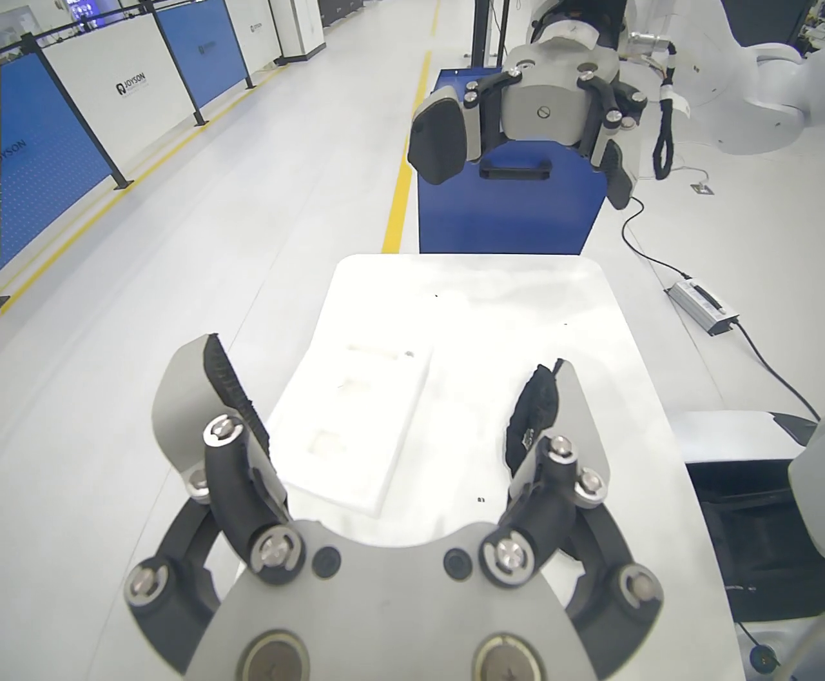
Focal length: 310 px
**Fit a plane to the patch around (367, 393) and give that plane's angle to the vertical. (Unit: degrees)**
88°

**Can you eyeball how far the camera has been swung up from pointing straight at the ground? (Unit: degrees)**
39°

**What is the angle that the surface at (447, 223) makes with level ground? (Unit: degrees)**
88°

